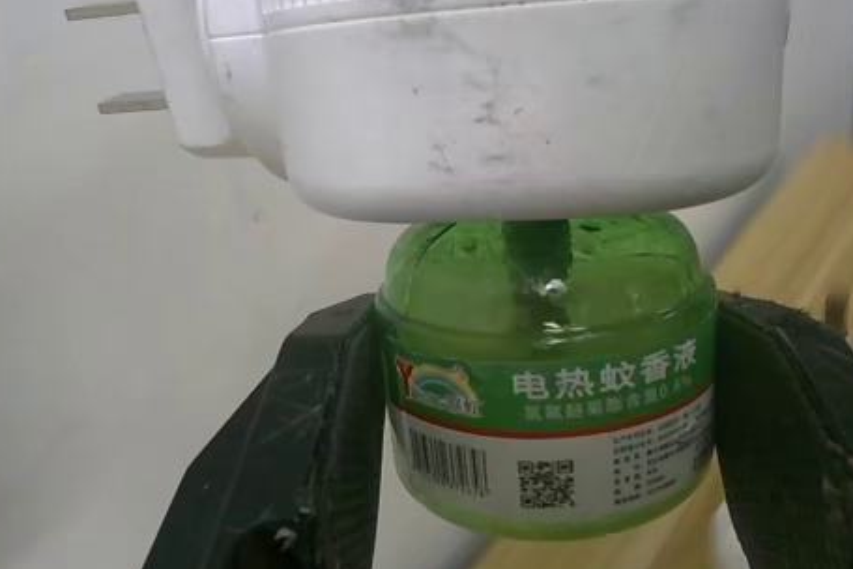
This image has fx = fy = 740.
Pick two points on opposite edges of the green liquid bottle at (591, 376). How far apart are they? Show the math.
Real span ≈ 3.7 cm
Endpoints: (387, 385), (712, 372)
Span in pixels = √((712 − 387)² + (385 − 372)²) = 325 px
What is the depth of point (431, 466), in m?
0.085
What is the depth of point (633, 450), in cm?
7.9
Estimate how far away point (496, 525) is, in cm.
8.2
